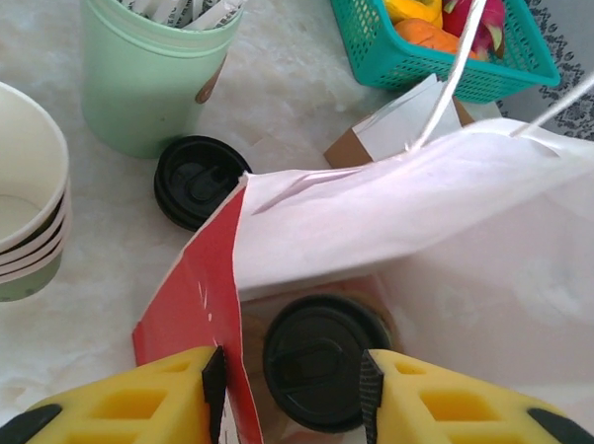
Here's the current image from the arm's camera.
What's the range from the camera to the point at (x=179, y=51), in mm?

250 mm

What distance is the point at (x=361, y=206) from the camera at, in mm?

200 mm

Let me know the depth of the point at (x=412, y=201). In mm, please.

213 mm

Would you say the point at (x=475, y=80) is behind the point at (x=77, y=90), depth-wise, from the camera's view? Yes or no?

yes

